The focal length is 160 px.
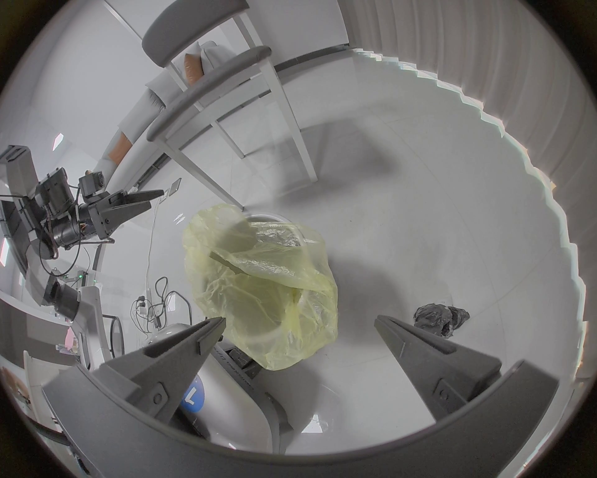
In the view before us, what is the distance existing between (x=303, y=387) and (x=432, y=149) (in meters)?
0.922

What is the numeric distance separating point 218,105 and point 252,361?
62.2 centimetres

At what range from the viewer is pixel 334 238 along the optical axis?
1.577 feet

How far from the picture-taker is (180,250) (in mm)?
731

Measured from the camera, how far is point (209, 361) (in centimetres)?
24.8

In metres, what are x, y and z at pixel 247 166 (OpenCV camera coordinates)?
(-0.260, -0.372, 0.763)

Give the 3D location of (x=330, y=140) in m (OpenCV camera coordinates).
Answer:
(0.140, -0.435, 0.636)

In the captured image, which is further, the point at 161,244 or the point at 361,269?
the point at 161,244

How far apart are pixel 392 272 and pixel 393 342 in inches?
15.07

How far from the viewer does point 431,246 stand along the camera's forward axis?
1.226ft

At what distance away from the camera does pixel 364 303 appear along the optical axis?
0.391 metres

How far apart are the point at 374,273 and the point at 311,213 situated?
0.904 ft

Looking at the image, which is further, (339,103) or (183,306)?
(339,103)

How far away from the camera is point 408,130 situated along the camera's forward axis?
1.716 feet

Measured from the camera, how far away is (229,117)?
3.885 feet

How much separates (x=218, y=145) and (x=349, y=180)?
1.014 m

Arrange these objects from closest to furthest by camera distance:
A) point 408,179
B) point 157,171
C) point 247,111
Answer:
point 408,179 < point 247,111 < point 157,171

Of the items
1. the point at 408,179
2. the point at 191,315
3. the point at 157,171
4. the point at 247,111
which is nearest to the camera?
the point at 408,179

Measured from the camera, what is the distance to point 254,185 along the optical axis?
27.07 inches

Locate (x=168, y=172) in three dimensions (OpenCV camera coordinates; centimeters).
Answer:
(-126.7, -64.8, 123.7)

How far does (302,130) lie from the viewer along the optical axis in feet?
2.390

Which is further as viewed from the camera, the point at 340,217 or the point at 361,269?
the point at 340,217

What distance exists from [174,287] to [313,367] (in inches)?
28.30
